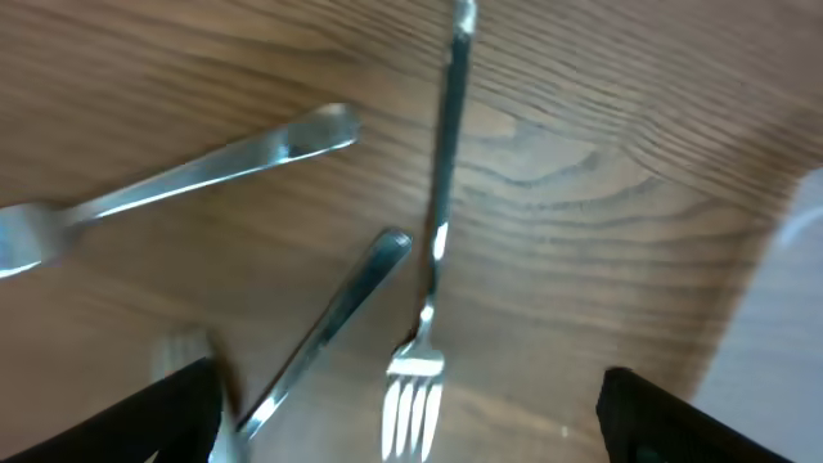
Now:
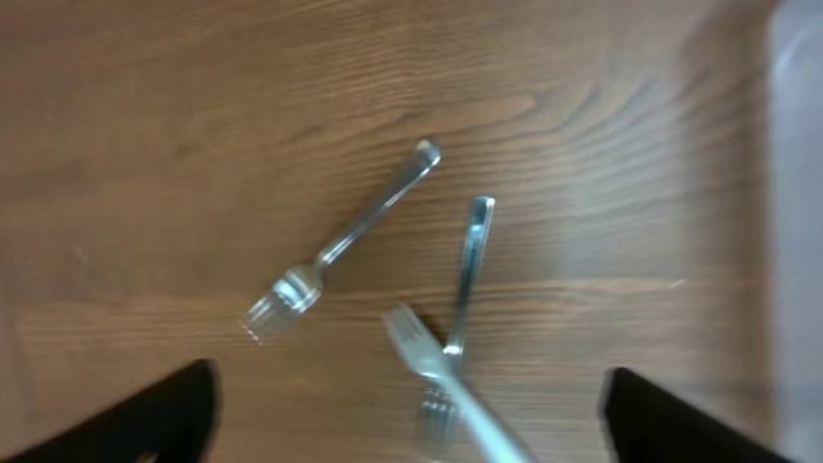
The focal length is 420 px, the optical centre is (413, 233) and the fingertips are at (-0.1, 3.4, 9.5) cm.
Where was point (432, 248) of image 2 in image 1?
[283, 267]
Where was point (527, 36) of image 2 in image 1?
[551, 38]
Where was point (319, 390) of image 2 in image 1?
out of view
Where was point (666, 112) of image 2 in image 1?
[652, 228]
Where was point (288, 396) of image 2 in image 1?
out of view
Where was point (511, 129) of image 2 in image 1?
[467, 152]
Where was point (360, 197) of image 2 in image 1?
[198, 141]
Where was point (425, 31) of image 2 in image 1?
out of view
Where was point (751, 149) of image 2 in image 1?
[712, 312]
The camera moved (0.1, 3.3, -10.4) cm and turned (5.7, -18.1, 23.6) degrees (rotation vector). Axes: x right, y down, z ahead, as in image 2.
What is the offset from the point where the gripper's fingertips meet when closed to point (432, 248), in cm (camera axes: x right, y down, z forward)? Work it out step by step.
In image 1: (283, 267)
Lens distortion: small
With the camera's turn undone = (283, 267) rotated by (-5.7, 18.1, -23.6) degrees = (447, 328)
Disparity in y = 328 − 248 = 80 px
Pixels from centre = 328 − 233 = 95 px
Depth = (focal length × move down − pixels from centre × move ahead) ÷ disparity = (420 × 3.3 − 95 × (-10.4)) ÷ 80 = (1386 − (-988)) ÷ 80 = 2374 ÷ 80 = 29.7 cm
Right of the camera = (x − centre x) × depth ÷ focal length = (432 − 413) × 29.7 ÷ 420 = 1.3 cm
Down from the camera = (y − centre y) × depth ÷ focal length = (248 − 233) × 29.7 ÷ 420 = 1.1 cm
Offset = (right, down, depth) − fingertips = (1.3, 1.1, 29.7) − (-0.1, 3.4, 9.5) = (1.4, -2.3, 20.2) cm
If I closed now, would that point be between the fingertips? no
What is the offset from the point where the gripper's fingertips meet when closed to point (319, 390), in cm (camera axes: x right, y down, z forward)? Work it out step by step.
In image 1: out of view, so can't triangulate
Estimated depth ≈ 32.1 cm
Right of the camera = (x − centre x) × depth ÷ focal length = (319 − 413) × 32.1 ÷ 420 = -7.2 cm
Down from the camera = (y − centre y) × depth ÷ focal length = (390 − 233) × 32.1 ÷ 420 = 12.0 cm
Offset = (right, down, depth) − fingertips = (-7.2, 12.0, 32.1) − (-0.1, 3.4, 9.5) = (-7.1, 8.6, 22.6) cm
If I closed now, would that point be between the fingertips? no
